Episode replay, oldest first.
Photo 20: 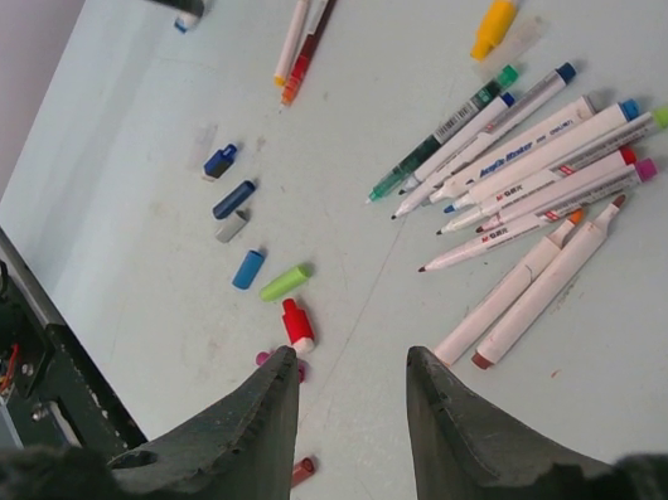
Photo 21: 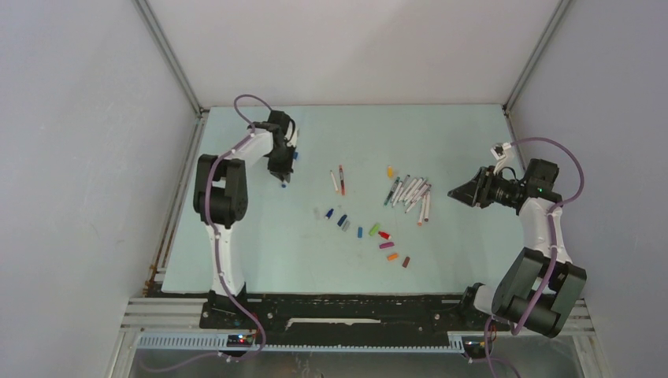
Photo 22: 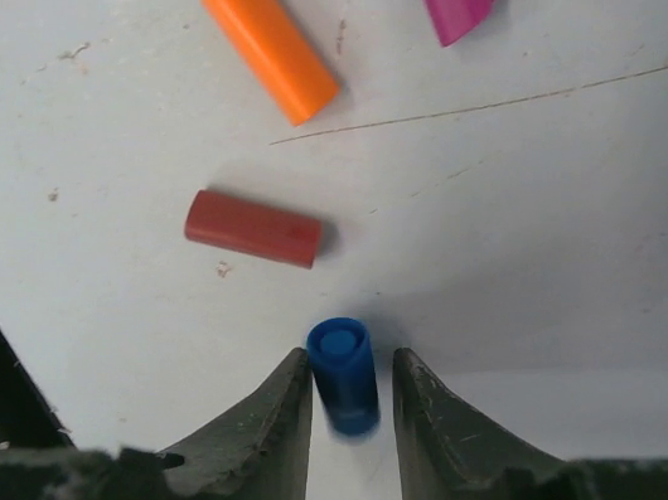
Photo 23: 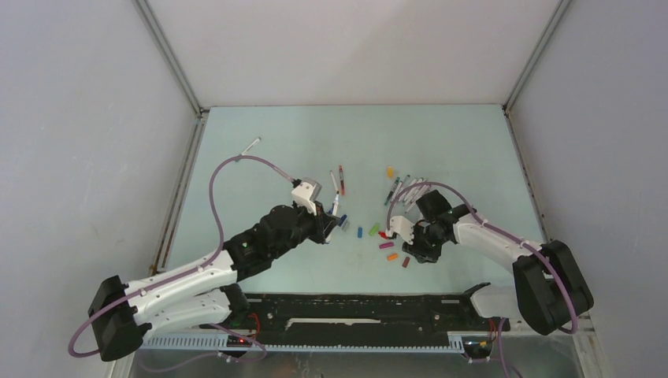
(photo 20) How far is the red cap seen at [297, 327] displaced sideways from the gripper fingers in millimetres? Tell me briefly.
Probably 37 millimetres to the left.

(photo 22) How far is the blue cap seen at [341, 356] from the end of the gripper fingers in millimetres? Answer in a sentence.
It's 21 millimetres.

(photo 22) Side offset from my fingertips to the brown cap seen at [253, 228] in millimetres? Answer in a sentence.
It's 22 millimetres to the left.

